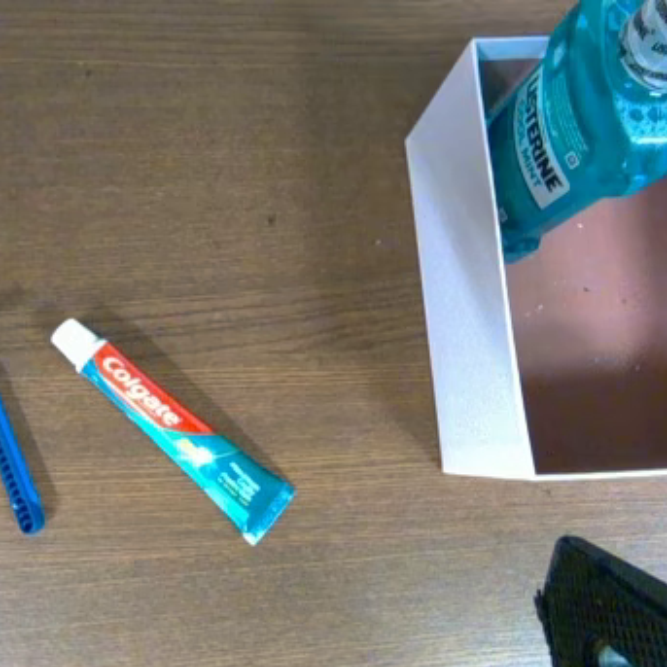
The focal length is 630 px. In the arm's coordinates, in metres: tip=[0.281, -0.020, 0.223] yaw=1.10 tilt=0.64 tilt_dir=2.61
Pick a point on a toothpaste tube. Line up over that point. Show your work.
Toothpaste tube: at (240, 485)
Spot straight below the gripper: (220, 503)
Offset right in the picture ≈ 0.010 m
Offset up in the picture ≈ 0.009 m
Picture right, in the arm's axes = (cos(yaw), sin(yaw)) = (cos(1.10), sin(1.10)) = (0.454, 0.891)
Picture up, in the arm's axes = (-sin(yaw), cos(yaw)) = (-0.891, 0.454)
Move = offset right · picture right + offset up · picture up = 0.010 · (0.454, 0.891) + 0.009 · (-0.891, 0.454) = (-0.003, 0.013) m
Goal = tip + move = (0.281, -0.020) + (-0.003, 0.013) = (0.278, -0.007) m
Length of the move = √((-0.003)² + 0.013²) = 0.013 m
Already lined up (within 0.02 m)? 0.013 < 0.02, so yes
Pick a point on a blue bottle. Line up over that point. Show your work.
Blue bottle: at (586, 127)
Spot straight below the gripper: (220, 503)
Offset right in the picture ≈ 0.135 m
Offset up in the picture ≈ 0.144 m
Picture right, in the arm's axes = (cos(yaw), sin(yaw)) = (cos(1.10), sin(1.10)) = (0.454, 0.891)
Picture up, in the arm's axes = (-sin(yaw), cos(yaw)) = (-0.891, 0.454)
Move = offset right · picture right + offset up · picture up = 0.135 · (0.454, 0.891) + 0.144 · (-0.891, 0.454) = (-0.067, 0.186) m
Goal = tip + move = (0.281, -0.020) + (-0.067, 0.186) = (0.214, 0.166) m
Length of the move = √((-0.067)² + 0.186²) = 0.198 m
Already lined up (within 0.02 m)? 0.198 ≥ 0.02, so no
